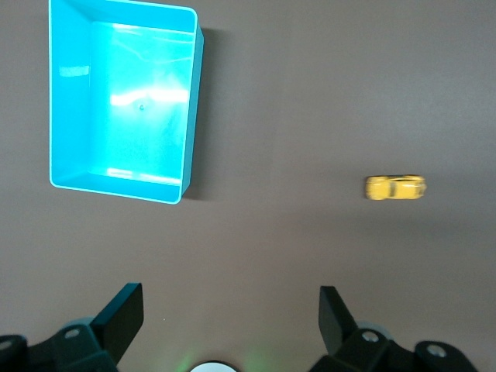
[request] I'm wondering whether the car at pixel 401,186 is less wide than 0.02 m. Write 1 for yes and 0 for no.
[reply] 0
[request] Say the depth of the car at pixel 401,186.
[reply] 573 mm
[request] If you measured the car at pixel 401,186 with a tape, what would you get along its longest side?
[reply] 123 mm
